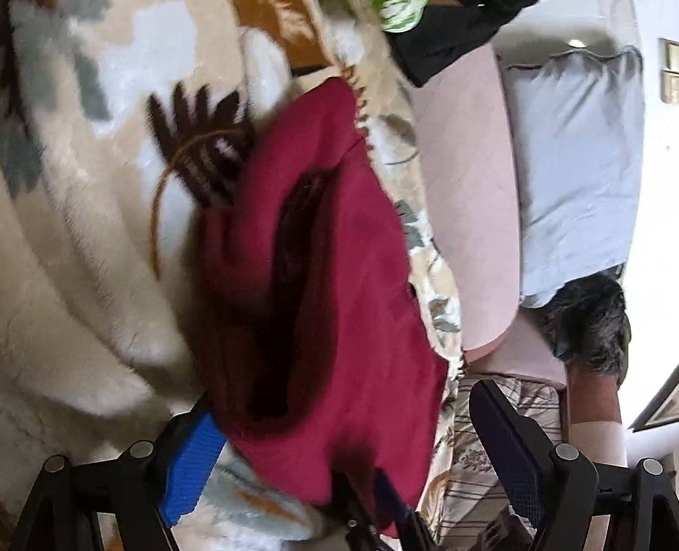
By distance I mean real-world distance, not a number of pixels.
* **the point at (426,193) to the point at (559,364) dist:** 28 inches
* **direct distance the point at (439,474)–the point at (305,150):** 25 inches
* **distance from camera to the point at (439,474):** 22 inches
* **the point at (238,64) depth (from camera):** 6 inches
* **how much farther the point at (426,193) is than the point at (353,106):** 11 inches
